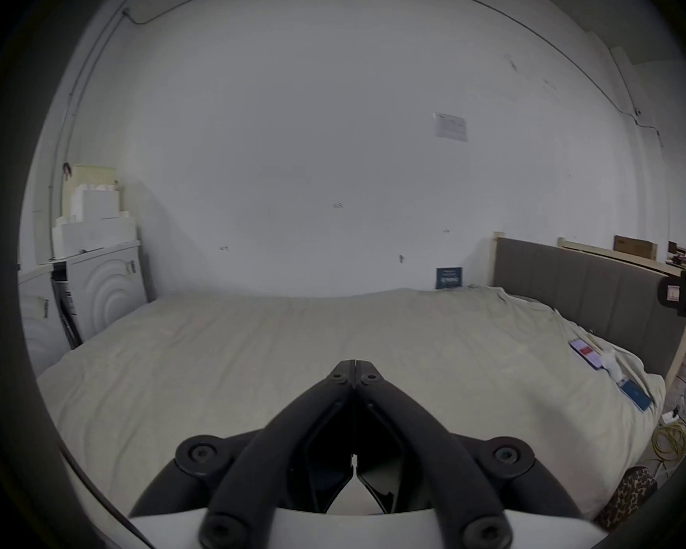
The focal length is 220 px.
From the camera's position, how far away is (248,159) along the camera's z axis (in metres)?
1.010

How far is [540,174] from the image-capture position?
3.502 ft

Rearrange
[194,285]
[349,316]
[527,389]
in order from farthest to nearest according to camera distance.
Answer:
[194,285] → [349,316] → [527,389]

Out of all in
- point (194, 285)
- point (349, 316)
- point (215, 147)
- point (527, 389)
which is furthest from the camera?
point (194, 285)

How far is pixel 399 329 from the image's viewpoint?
29.53 inches

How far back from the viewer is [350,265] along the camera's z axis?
117.1cm

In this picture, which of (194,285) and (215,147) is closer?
(215,147)

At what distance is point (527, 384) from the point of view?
387mm

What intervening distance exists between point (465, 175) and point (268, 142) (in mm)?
1117

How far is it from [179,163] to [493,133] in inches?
77.04

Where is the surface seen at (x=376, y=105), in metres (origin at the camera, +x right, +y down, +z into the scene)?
(0.170, -0.913, 0.962)

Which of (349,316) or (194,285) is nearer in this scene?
(349,316)

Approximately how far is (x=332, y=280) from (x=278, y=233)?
377mm

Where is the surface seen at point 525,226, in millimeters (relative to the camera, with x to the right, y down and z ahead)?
(1252, -321, 1160)

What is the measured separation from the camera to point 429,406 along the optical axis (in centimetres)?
40.6

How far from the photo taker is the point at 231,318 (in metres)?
0.844

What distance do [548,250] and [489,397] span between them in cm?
75.1

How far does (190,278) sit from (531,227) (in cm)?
227.4

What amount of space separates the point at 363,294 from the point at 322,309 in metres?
0.281

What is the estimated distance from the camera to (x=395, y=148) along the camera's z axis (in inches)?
40.52

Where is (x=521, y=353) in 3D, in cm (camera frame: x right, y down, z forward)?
(54.2, 25.1, 50.7)

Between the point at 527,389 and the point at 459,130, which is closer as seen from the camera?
the point at 527,389

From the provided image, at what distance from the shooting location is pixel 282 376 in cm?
51.8
